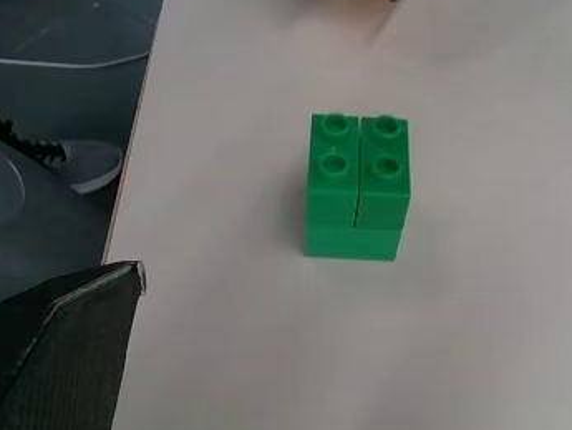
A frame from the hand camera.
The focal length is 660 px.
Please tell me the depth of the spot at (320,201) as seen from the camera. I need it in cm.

about 19.1 centimeters

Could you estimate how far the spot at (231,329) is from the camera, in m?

about 0.209 meters

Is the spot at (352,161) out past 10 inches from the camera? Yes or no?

no

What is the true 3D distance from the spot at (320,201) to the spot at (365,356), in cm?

about 5.1 centimeters

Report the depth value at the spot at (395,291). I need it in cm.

about 21.2 centimeters

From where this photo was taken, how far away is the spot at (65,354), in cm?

about 7.5 centimeters

